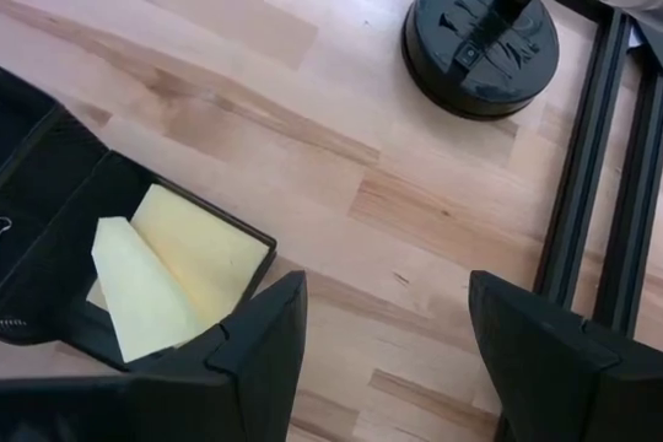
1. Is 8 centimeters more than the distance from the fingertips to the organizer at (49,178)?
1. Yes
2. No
2.
